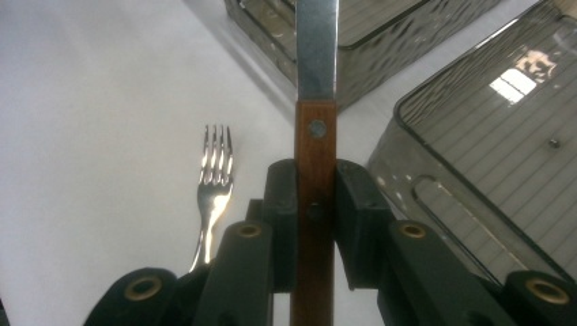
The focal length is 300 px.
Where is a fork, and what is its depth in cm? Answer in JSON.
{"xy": [214, 179], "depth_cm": 21.5}
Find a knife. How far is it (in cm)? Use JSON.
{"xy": [316, 136], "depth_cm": 8.3}
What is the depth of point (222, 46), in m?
0.263
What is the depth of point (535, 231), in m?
0.199
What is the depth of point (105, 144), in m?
0.227
